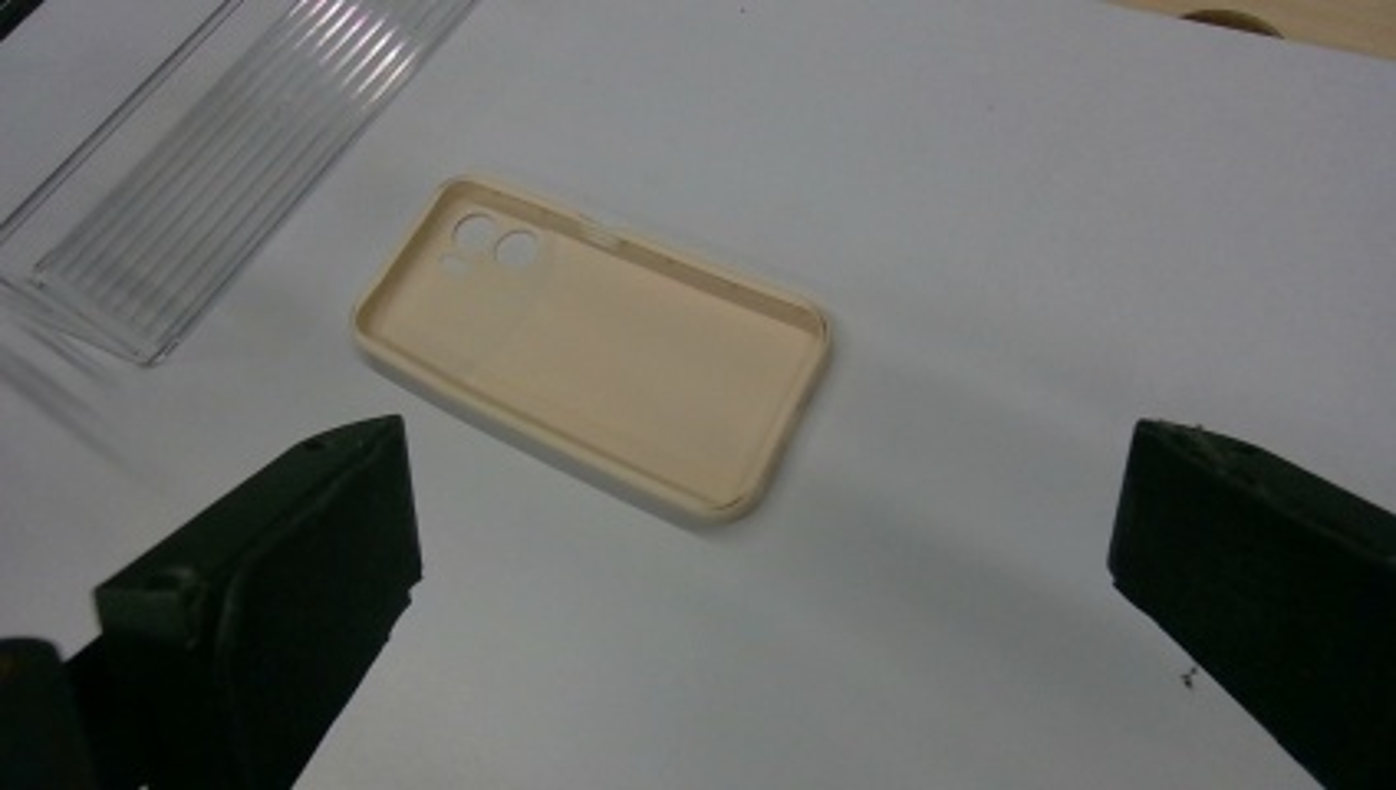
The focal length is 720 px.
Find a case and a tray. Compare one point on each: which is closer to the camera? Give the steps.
Case: at (597, 367), depth ≈ 25.4 cm
Tray: at (232, 149), depth ≈ 32.4 cm
Comparison: 25.4 < 32.4
Answer: case
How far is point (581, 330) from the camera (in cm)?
26.1
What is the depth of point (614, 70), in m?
0.307
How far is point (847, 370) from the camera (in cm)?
23.9
